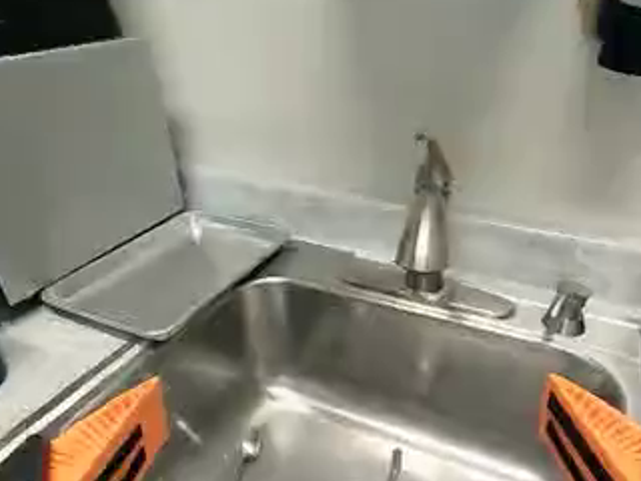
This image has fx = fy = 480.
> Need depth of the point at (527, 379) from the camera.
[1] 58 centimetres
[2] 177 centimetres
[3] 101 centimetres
1
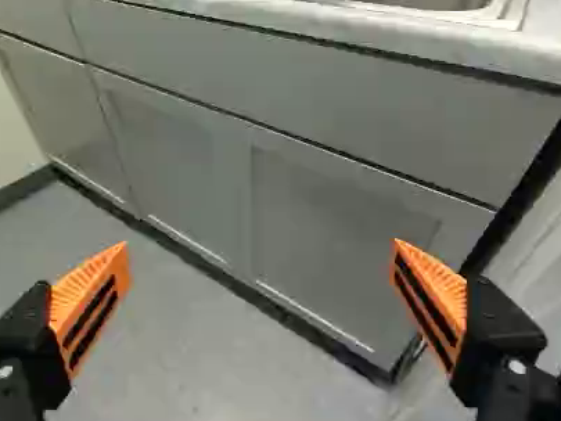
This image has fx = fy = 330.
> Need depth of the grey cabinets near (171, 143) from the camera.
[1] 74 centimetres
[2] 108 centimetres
1
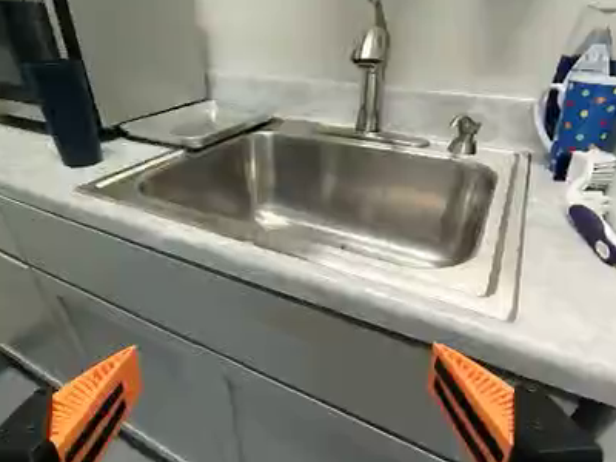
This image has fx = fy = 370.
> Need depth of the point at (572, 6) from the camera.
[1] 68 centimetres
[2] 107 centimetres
1
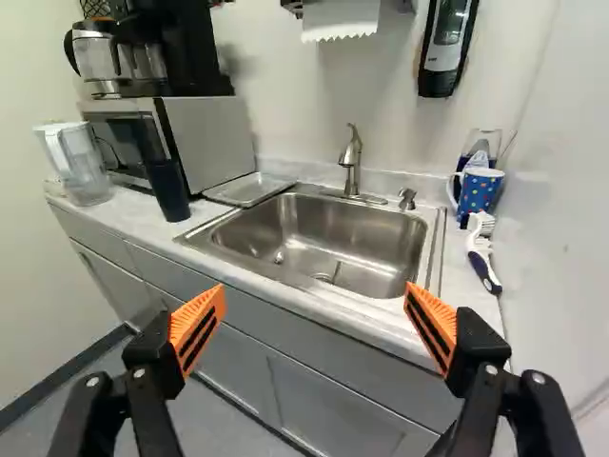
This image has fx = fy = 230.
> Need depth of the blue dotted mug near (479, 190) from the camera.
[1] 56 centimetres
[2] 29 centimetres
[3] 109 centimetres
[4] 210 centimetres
1
